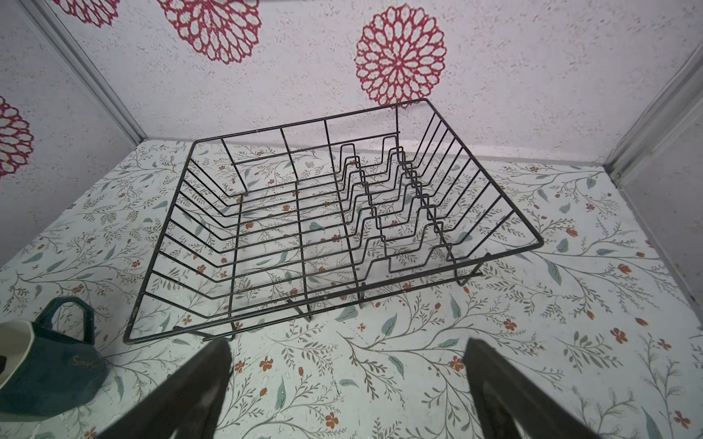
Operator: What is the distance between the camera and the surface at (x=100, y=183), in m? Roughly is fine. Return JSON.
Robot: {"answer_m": 0.59}
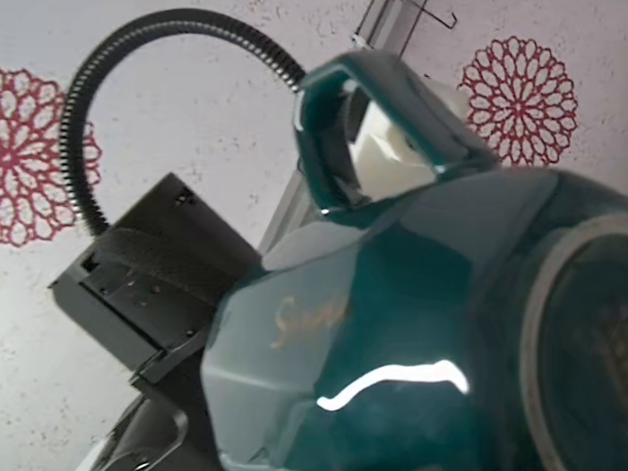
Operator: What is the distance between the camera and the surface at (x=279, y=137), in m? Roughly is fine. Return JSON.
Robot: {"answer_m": 0.74}
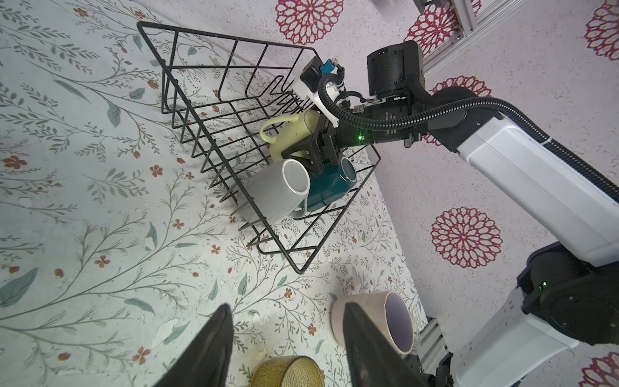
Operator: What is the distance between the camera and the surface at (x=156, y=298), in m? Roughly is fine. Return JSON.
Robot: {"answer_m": 0.26}
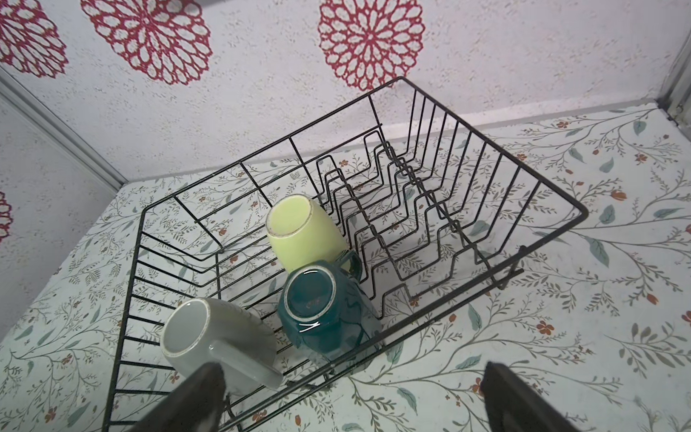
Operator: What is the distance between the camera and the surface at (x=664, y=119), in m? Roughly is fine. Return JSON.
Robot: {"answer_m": 0.40}
